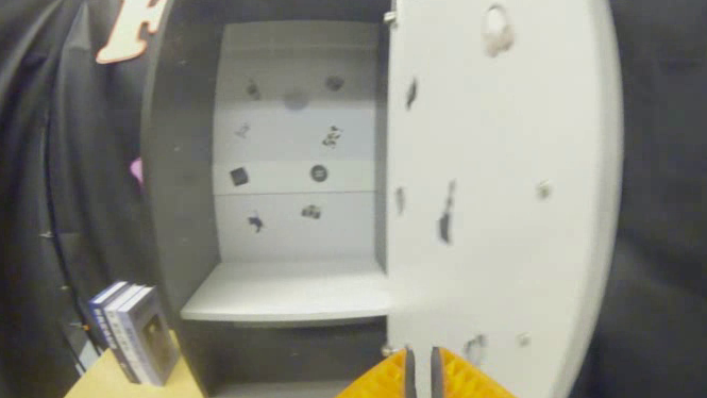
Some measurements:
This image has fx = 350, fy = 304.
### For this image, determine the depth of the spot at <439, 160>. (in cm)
Estimated at 28.4 cm.

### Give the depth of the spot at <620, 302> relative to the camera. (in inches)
It's about 30.8 in away.

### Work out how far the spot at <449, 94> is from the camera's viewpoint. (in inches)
Approximately 10.3 in.

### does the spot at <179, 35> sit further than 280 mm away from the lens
Yes.

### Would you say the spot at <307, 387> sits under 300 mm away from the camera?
No.

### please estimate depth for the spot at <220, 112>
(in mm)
Maybe 702 mm.

